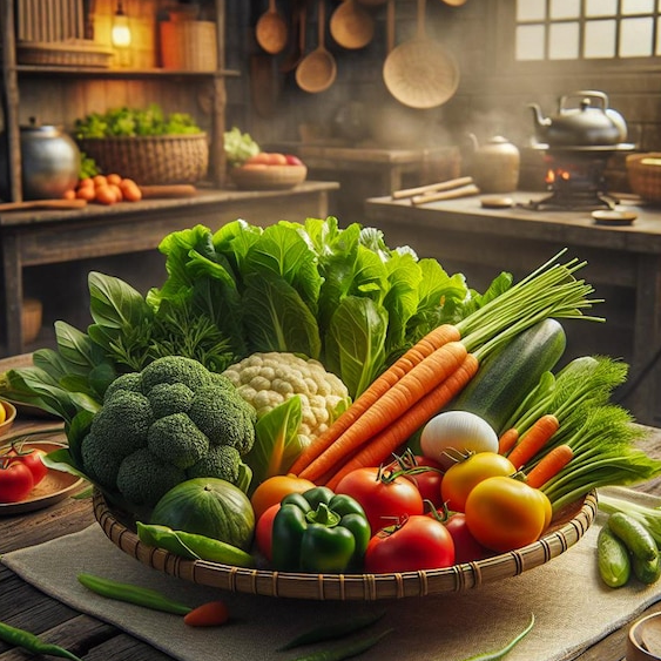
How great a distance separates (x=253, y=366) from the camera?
57.6 inches

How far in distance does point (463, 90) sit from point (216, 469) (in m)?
4.60

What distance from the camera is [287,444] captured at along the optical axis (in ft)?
4.35

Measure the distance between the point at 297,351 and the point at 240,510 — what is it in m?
0.51

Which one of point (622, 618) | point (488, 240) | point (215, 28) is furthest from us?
point (215, 28)

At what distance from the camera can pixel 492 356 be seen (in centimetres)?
147

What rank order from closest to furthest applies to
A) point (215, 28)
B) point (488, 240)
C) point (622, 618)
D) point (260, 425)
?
point (622, 618) → point (260, 425) → point (488, 240) → point (215, 28)

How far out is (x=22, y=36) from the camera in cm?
471

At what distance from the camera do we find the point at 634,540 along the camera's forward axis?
1.20 metres

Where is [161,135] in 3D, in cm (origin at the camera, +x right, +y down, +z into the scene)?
(-79, -91, 477)

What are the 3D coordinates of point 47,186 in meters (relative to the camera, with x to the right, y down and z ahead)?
(-1.20, -0.61, 4.32)

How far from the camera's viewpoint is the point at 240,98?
246 inches

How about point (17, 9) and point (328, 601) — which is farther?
point (17, 9)

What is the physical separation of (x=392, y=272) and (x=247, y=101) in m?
4.90

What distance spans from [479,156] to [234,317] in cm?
317

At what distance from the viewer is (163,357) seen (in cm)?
136

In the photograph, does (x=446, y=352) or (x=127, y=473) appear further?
(x=446, y=352)

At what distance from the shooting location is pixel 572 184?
13.1 ft

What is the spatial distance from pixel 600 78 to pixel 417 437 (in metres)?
3.84

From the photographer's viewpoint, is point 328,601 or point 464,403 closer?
point 328,601

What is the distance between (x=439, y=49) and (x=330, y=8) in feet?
2.83

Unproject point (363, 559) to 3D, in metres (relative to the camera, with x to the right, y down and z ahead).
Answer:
(0.03, 0.24, 1.06)

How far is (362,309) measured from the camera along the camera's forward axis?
1.51 m
